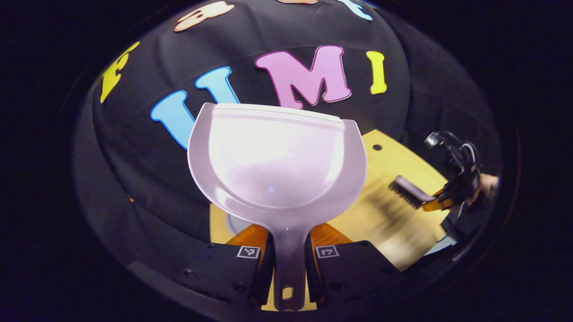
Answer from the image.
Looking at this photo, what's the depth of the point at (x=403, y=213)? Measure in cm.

Roughly 26 cm.

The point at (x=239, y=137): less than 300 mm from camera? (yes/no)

Yes.

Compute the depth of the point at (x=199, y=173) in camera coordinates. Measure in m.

Roughly 0.12 m.

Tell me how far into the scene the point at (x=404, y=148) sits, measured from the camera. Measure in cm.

Roughly 43 cm.

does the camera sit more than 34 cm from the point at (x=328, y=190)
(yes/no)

No.

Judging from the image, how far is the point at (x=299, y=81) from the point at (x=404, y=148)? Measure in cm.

Roughly 50 cm.

